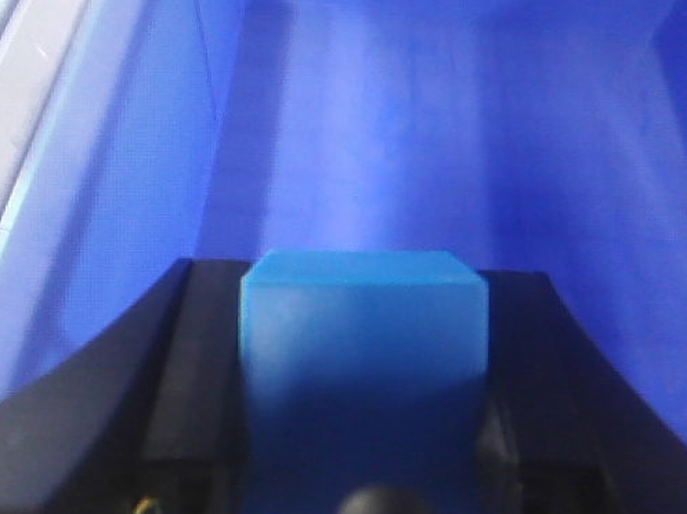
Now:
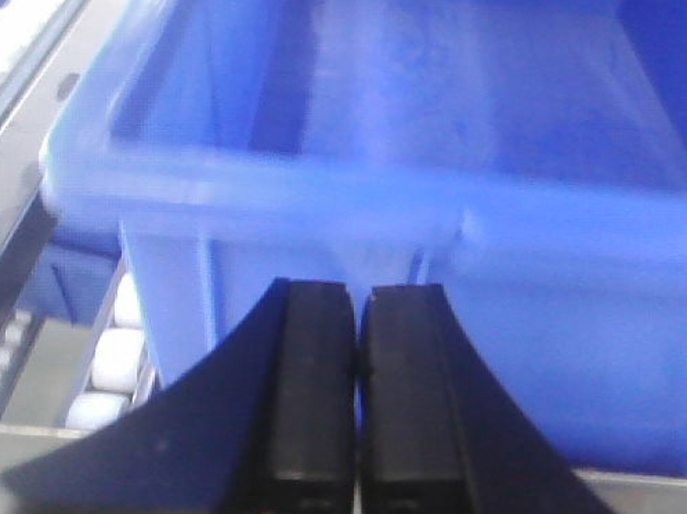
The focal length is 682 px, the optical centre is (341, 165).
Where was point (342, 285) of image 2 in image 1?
on the gripper
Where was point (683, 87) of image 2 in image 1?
out of view
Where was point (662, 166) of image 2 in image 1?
out of view
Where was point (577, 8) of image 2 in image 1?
[605, 34]
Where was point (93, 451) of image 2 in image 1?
on the gripper
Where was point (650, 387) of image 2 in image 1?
out of view
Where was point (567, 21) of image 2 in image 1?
[592, 54]
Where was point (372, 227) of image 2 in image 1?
out of view
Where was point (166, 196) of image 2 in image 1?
out of view
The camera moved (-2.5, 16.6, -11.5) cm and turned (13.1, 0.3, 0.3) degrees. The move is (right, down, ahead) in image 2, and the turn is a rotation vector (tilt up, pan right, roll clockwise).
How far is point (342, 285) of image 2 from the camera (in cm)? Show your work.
In image 1: it moves with the camera, so can't triangulate
Estimated depth ≈ 11.7 cm
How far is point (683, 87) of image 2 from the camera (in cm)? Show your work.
In image 1: out of view, so can't triangulate
Estimated depth ≈ 50.9 cm
